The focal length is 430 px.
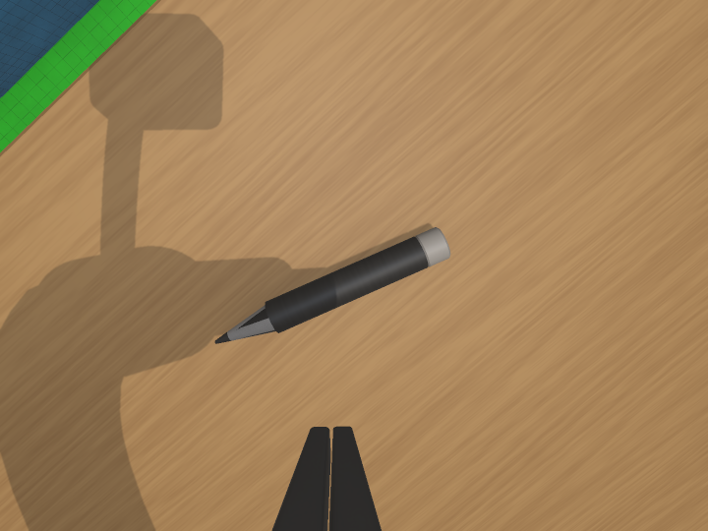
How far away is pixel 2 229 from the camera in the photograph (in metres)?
0.22

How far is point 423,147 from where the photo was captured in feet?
0.77

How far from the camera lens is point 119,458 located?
0.26 metres

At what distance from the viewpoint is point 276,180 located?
0.23m

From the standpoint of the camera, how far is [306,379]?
26.1 cm

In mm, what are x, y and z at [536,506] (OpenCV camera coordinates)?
(130, 172, 310)

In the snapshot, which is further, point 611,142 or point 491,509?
point 491,509

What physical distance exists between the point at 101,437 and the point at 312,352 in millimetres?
132

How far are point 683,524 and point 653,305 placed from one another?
0.627 ft

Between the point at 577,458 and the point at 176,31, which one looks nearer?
the point at 176,31

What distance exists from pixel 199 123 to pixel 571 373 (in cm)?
27.1

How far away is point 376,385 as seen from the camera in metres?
0.27

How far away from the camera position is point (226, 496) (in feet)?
0.90

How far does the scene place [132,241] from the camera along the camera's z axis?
0.23 metres

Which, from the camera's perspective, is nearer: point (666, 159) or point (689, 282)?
point (666, 159)

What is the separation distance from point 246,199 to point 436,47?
0.413 ft

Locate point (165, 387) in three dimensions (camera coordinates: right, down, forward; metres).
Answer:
(-0.109, 0.071, 0.252)
